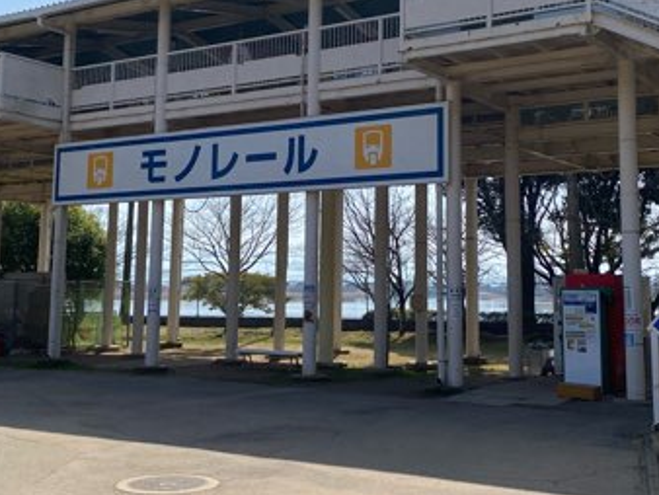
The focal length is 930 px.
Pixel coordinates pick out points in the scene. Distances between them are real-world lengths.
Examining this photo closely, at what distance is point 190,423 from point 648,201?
28608mm

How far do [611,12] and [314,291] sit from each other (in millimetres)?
9007

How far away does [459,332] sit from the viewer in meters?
18.3

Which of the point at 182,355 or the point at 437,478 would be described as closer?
the point at 437,478

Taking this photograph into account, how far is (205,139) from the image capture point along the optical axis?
70.0 feet

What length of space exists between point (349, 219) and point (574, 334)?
2906 cm

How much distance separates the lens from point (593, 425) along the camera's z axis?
1345cm

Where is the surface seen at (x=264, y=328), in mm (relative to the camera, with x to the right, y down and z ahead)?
(-3132, 3863, 45549)

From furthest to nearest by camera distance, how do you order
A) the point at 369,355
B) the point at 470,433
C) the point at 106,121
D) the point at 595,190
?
the point at 595,190 → the point at 369,355 → the point at 106,121 → the point at 470,433

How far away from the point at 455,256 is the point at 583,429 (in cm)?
577

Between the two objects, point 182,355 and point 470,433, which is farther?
point 182,355

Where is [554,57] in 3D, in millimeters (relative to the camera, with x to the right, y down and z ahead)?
(4056, -3423, 16496)

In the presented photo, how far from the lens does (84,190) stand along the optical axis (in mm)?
23690

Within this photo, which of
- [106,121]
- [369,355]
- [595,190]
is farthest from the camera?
[595,190]

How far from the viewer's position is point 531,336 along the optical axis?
116 ft

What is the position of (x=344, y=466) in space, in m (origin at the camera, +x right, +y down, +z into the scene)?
(0.17, 2.43, 10.60)

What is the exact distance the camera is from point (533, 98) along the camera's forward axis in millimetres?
20237

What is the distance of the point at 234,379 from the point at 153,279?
3.83 metres

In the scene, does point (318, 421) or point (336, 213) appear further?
point (336, 213)

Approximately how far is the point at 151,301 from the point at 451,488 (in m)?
14.8

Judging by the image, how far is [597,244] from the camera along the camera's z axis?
125 feet

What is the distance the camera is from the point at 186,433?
42.9ft

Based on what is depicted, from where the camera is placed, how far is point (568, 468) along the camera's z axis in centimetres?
1036
